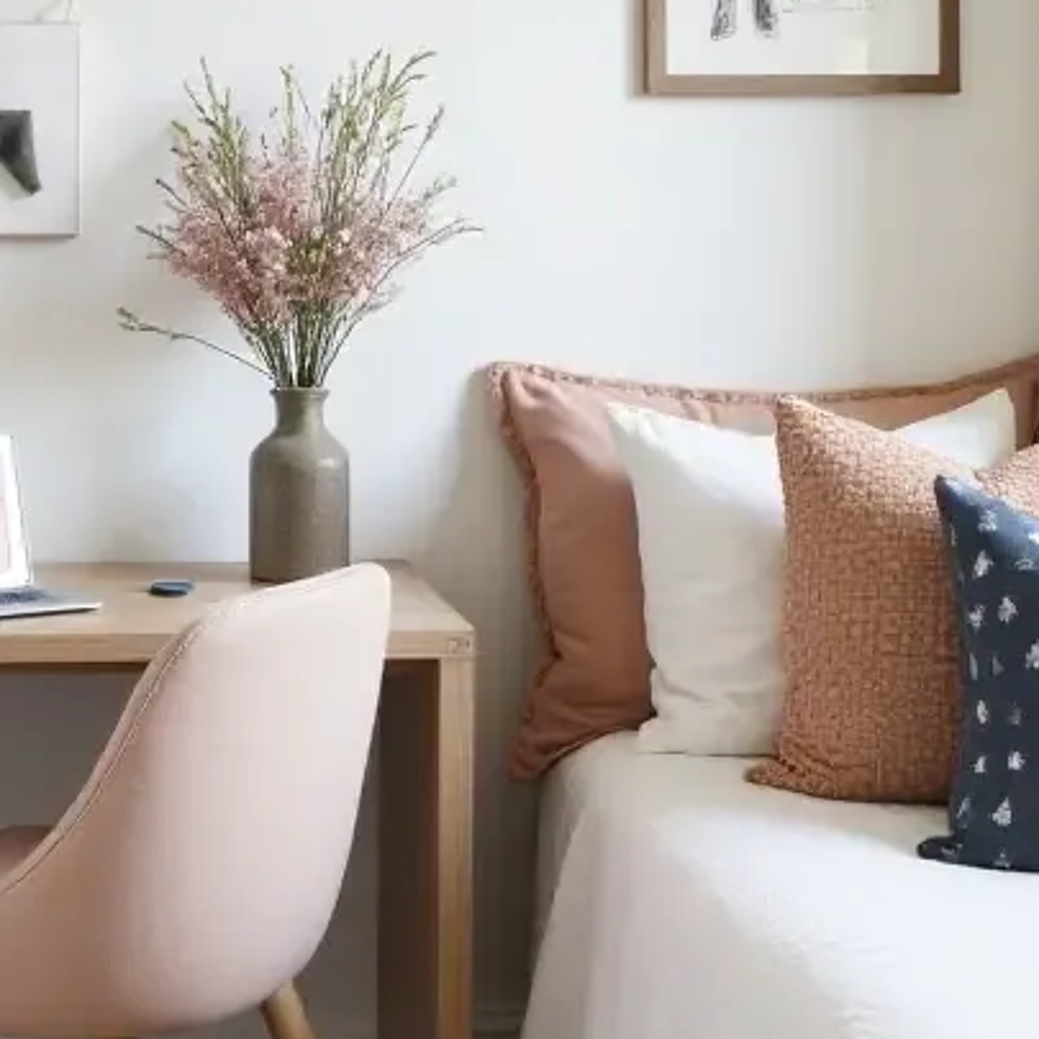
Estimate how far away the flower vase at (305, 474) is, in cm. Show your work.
Opposite edges: (296, 387), (296, 581)
Real span ≈ 23.3 cm
Apparent span = 581 − 387 = 194 px
Focal length ≈ 2550 px
Distance = focal length × real span / apparent span = 2550 × 23.3 / 194 = 306.3 cm
